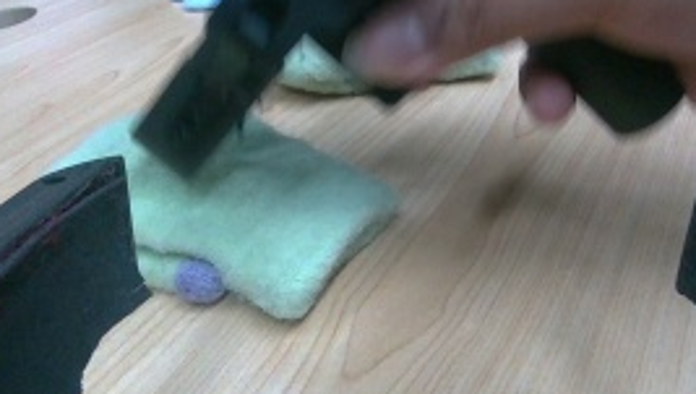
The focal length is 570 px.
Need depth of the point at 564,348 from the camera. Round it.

about 15 cm

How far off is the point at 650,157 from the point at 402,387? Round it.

about 14 cm

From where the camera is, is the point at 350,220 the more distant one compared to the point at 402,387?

yep

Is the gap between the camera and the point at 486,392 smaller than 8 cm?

nope

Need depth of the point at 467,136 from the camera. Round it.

about 24 cm

